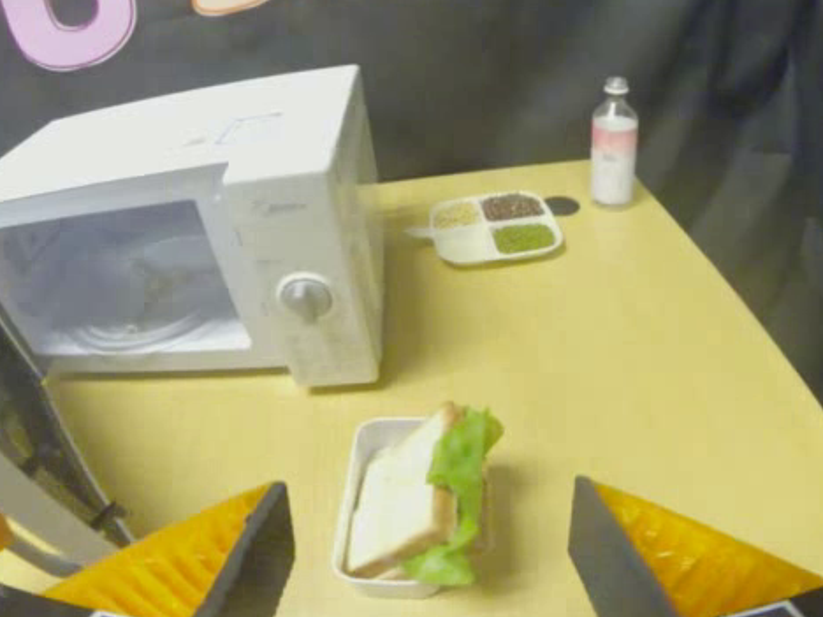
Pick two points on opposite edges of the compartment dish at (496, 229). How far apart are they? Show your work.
True size ≈ 17.0 cm
Edges: (426, 238), (557, 220)
Size in pixels = √((557 - 426)² + (238 - 220)²) = 132 px
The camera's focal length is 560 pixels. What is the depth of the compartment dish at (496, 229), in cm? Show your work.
Distance from the camera = focal length × true size / size in pixels = 560 × 17.0 / 132 = 72.1 cm
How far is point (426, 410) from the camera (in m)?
0.486
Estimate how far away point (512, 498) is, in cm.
39.5
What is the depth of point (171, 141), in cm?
46.4
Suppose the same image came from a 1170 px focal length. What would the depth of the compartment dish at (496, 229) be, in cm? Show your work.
Distance from the camera = focal length × true size / size in pixels = 1170 × 17.0 / 132 = 150.7 cm
